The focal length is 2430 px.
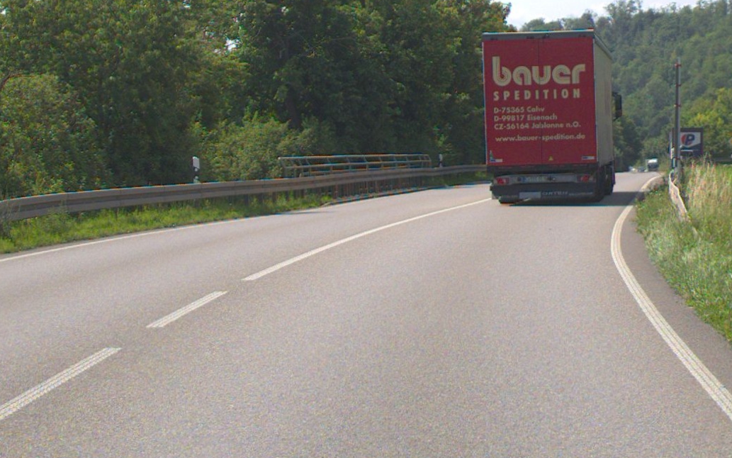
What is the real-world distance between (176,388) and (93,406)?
37.4 inches

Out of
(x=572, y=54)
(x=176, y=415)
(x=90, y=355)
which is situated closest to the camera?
(x=176, y=415)

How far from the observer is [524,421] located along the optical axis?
40.6 ft

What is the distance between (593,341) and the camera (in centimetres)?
1715

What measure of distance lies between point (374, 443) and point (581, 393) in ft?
8.43

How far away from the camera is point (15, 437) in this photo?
38.6 feet

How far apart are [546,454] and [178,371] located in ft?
13.8

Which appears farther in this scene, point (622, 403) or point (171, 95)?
point (171, 95)

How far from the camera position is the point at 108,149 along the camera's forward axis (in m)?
52.3

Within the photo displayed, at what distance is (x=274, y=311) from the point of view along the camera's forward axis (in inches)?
779

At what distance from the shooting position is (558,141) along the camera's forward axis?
2137 inches

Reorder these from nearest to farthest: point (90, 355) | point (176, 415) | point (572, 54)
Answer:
point (176, 415)
point (90, 355)
point (572, 54)

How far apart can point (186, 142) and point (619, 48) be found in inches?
412

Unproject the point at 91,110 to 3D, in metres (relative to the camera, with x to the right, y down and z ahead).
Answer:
(-5.91, -2.54, 52.51)

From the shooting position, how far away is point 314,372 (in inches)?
586

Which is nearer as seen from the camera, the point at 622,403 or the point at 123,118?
the point at 622,403

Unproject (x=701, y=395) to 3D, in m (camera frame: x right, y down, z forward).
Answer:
(1.90, 0.93, 13.74)

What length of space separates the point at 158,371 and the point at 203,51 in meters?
42.0

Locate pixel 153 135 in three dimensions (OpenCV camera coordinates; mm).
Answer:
(-4800, -2093, 55011)

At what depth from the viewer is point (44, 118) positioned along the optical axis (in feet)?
165

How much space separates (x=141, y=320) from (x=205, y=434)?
7041 mm

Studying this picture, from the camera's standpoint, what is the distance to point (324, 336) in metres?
17.5
